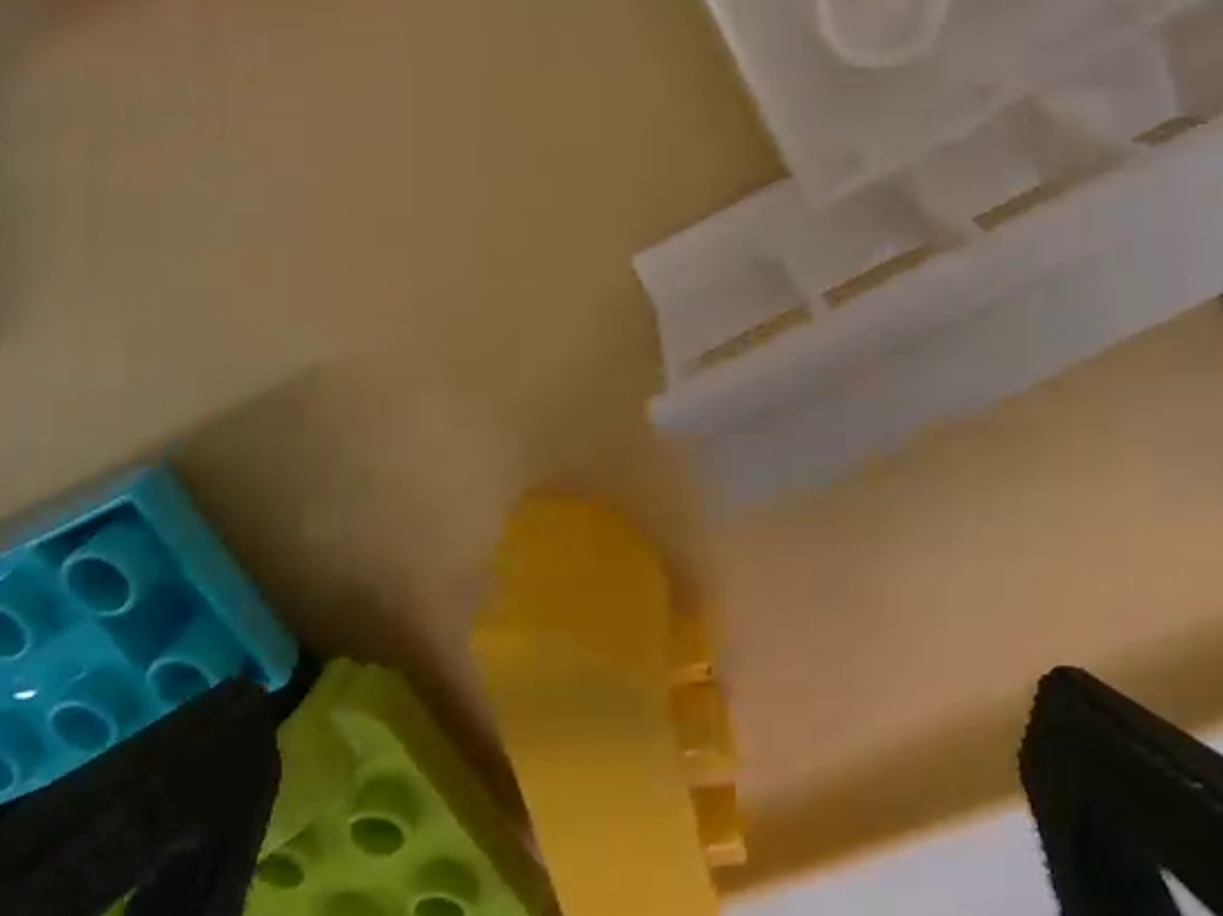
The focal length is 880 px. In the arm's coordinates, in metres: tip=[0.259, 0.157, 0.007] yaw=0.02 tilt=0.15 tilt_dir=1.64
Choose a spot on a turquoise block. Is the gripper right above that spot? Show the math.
Turquoise block: pixel (77, 644)
Where the gripper would land: (653, 693)
Offset right in the image: about -0.075 m
Offset up in the image: about -0.002 m
Image right, in the arm's axes = (cos(yaw), sin(yaw)) = (cos(0.02), sin(0.02)) = (1.000, 0.020)
Image up, in the arm's axes = (-sin(yaw), cos(yaw)) = (-0.020, 1.000)
Move = offset right * image right + offset up * image up = -0.075 * (1.000, 0.020) + (-0.002) * (-0.020, 1.000) = (-0.075, -0.004) m
New position = tip + move = (0.259, 0.157) + (-0.075, -0.004) = (0.184, 0.153) m
Distance to move = sqrt((-0.075)^2 + (-0.004)^2) = 0.075 m
Lined up (within 0.02 m)? 0.075 >= 0.02, so no
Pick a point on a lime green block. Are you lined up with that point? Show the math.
Lime green block: pixel (386, 813)
Where the gripper would land: (653, 693)
Offset right in the image: about -0.037 m
Offset up in the image: about -0.027 m
Image right, in the arm's axes = (cos(yaw), sin(yaw)) = (cos(0.02), sin(0.02)) = (1.000, 0.020)
Image up, in the arm's axes = (-sin(yaw), cos(yaw)) = (-0.020, 1.000)
Move = offset right * image right + offset up * image up = -0.037 * (1.000, 0.020) + (-0.027) * (-0.020, 1.000) = (-0.036, -0.028) m
New position = tip + move = (0.259, 0.157) + (-0.036, -0.028) = (0.223, 0.129) m
Distance to move = sqrt((-0.036)^2 + (-0.028)^2) = 0.046 m
Lined up (within 0.02 m)? 0.046 >= 0.02, so no
